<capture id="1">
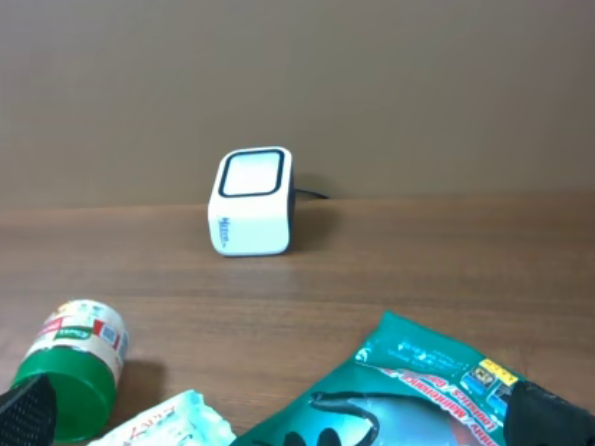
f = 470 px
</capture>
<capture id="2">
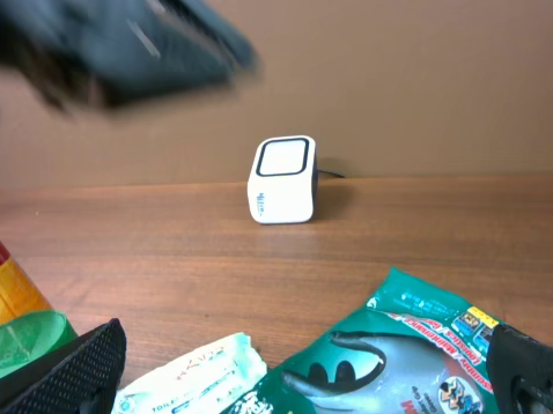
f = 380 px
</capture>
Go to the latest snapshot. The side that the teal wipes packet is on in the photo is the right.
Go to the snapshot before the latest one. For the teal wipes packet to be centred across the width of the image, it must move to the left.
